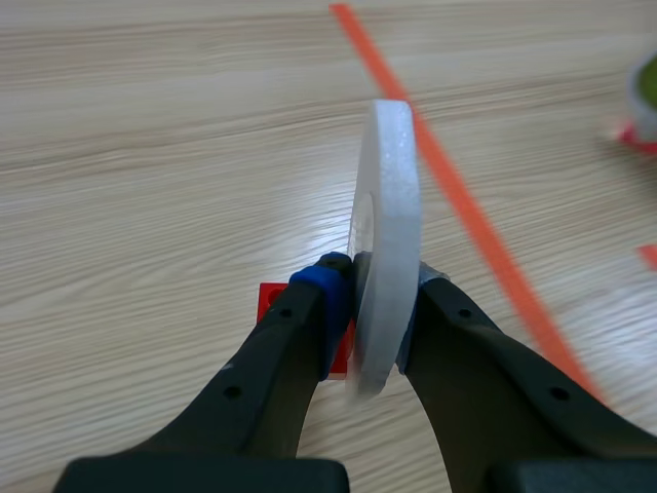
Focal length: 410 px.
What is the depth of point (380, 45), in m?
0.356
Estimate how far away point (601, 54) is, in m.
0.399
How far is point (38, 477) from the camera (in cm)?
17.0
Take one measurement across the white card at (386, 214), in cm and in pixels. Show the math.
Physical size ≈ 9.3 cm
Opposite edges: (373, 395), (395, 101)
Apparent size = √((395 - 373)² + (395 - 101)²) = 295 px
